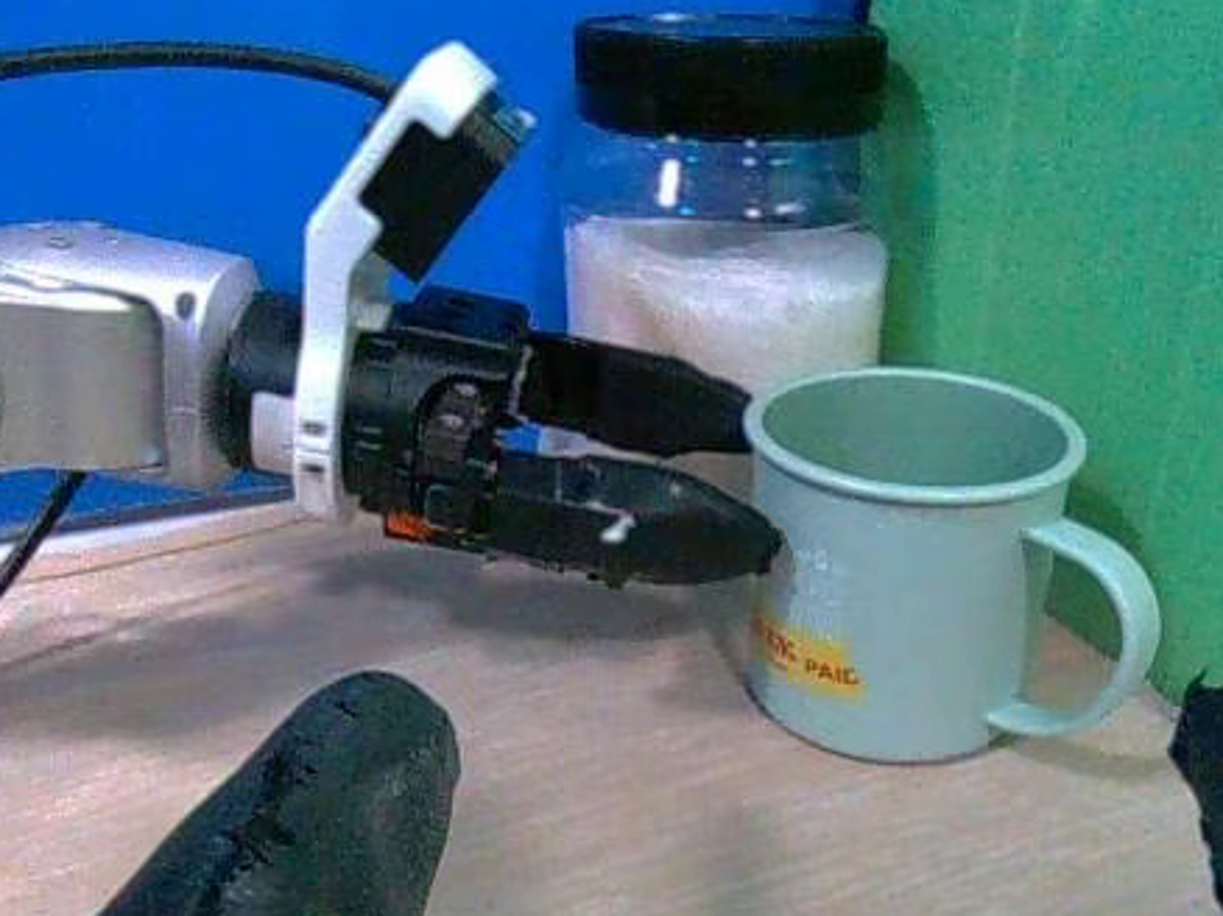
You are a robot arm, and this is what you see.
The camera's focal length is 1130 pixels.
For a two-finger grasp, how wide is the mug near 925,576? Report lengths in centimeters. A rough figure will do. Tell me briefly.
Roughly 9 centimeters.
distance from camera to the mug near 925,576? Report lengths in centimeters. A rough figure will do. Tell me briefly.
26 centimeters from the camera.
